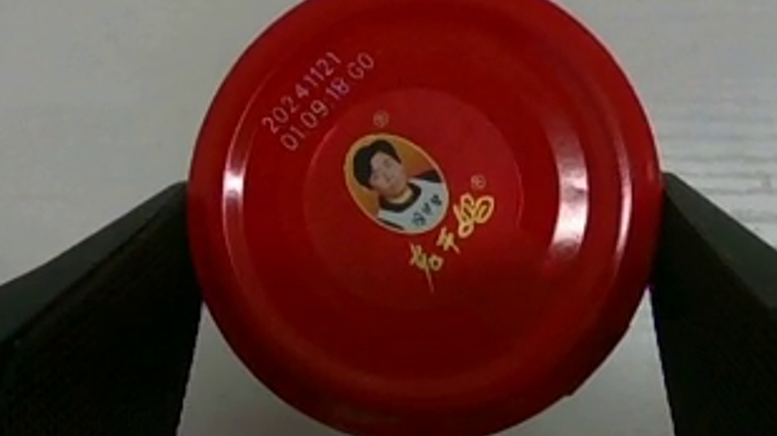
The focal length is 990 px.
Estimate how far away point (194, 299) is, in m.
0.137
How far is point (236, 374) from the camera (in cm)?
26.1
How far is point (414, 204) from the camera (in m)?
0.132
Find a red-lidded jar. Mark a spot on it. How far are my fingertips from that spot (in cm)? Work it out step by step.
Where the fingertips would meet: pixel (425, 201), depth ≈ 14.9 cm
Red-lidded jar: pixel (422, 189), depth ≈ 13.2 cm
Forward = object depth - fingertip depth = 13.2 - 14.9 = -1.7 cm
Right of the fingertips ≈ 0.0 cm
Down from the fingertips ≈ -0.4 cm
Straight-line distance = √(forward² + right² + down²) = √((-1.7)² + 0.0² + (-0.4)²) = 1.7 cm
